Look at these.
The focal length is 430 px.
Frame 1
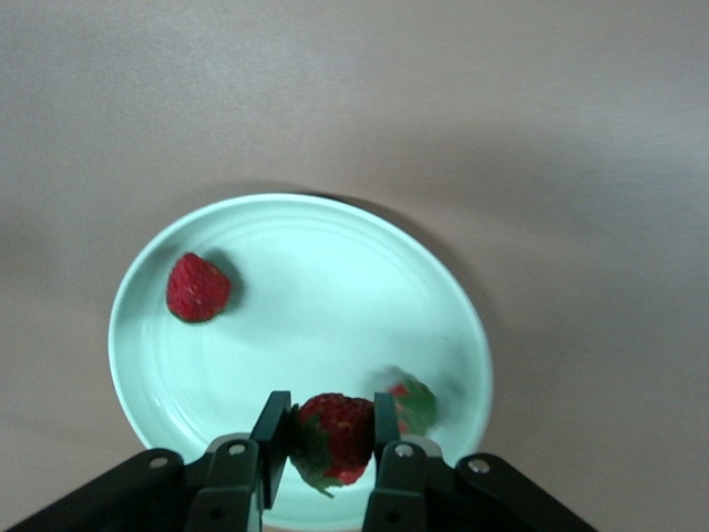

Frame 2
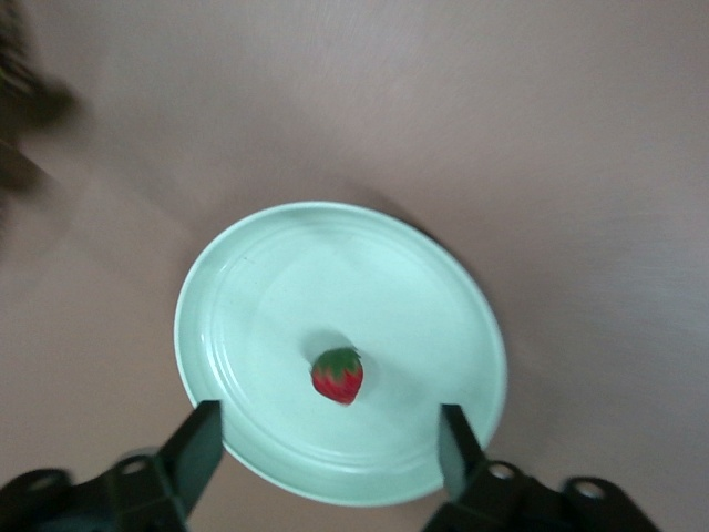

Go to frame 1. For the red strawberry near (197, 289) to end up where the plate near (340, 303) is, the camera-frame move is 0.068 m right, 0.009 m down and 0.016 m forward.
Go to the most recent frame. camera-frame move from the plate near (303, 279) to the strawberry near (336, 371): 0.019 m right, 0.053 m down and 0.004 m back
